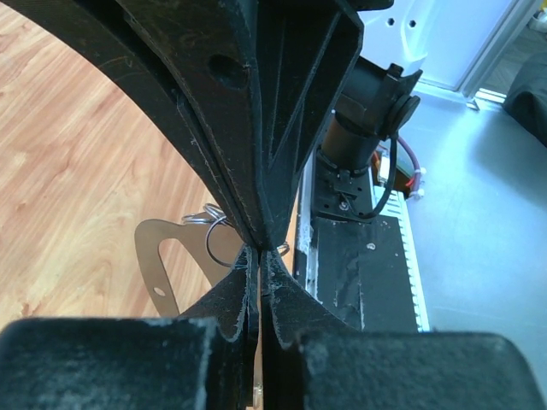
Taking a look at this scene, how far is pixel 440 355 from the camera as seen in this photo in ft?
0.111

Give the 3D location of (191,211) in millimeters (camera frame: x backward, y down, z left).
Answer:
(-374, 7, 84)

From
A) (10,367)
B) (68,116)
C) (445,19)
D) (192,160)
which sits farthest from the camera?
(445,19)

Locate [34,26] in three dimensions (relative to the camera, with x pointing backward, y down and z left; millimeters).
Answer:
(-535, -267, 356)

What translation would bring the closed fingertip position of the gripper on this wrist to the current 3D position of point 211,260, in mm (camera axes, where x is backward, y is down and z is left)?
(-10, 5, 21)

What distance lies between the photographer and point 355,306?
0.342 m

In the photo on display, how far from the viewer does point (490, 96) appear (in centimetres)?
70.9

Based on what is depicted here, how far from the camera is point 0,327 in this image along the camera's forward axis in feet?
0.860

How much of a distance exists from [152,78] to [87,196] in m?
0.322

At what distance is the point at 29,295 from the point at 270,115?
282 mm

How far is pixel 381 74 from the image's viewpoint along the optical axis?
0.348 meters

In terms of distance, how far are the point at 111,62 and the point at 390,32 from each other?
1.014ft

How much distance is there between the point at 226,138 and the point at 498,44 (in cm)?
71.6

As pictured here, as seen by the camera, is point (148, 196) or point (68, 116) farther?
point (68, 116)

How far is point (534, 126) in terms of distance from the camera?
59.4 cm

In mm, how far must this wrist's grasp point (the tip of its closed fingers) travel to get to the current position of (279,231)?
26

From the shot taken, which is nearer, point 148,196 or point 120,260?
point 120,260

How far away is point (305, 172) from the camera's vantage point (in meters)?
0.449

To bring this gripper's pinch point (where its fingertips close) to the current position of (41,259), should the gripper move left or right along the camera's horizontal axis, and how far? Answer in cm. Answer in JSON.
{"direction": "left", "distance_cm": 19.0}

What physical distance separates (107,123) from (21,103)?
3.94 inches

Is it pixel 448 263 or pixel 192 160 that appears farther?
pixel 448 263

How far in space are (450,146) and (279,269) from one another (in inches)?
21.12

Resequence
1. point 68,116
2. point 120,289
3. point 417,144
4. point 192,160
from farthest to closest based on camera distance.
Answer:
point 417,144
point 68,116
point 120,289
point 192,160

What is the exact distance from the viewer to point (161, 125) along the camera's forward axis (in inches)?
3.74

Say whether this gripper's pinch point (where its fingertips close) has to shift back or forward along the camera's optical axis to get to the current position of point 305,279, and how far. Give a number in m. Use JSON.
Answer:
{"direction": "forward", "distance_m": 0.203}

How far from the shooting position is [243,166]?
0.094m

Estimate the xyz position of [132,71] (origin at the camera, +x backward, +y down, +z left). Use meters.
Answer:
(-0.077, -0.028, 0.030)
